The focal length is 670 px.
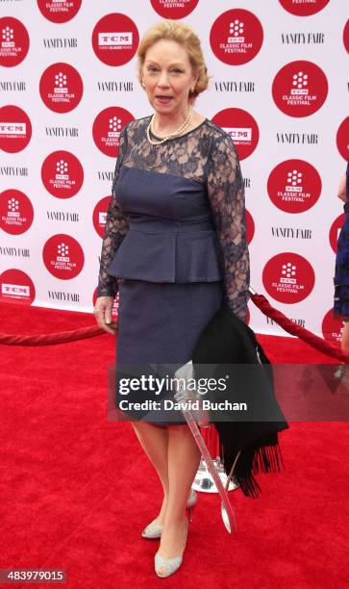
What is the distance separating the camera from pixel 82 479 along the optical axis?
282 cm

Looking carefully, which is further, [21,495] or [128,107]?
[128,107]

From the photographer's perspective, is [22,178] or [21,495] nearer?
[21,495]

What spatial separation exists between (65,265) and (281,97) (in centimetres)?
209

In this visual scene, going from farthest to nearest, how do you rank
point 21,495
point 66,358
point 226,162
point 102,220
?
point 102,220 → point 66,358 → point 21,495 → point 226,162

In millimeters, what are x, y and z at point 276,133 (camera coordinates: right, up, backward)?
(683, 1080, -4461)

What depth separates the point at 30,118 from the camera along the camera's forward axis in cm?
512

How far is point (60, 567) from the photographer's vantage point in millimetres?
2258

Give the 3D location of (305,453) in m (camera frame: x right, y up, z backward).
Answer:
(0.61, -0.74, -3.09)

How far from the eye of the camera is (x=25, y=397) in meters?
3.65

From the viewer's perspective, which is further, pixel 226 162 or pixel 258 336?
pixel 258 336

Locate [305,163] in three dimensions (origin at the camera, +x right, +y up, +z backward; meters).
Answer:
(0.87, 0.87, -4.43)

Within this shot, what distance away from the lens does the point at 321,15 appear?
4199mm

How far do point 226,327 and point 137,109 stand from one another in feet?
10.4

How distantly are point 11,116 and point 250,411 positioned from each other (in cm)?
390

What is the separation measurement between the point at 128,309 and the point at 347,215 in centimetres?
146

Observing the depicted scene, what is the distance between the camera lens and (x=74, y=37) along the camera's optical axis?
4859 millimetres

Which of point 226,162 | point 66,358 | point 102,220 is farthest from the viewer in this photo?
point 102,220

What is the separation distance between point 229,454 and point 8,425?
5.12 feet

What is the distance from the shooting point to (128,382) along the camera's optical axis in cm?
218

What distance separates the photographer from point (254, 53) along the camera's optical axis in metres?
4.39

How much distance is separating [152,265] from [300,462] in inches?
57.6

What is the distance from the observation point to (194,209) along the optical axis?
1966 mm
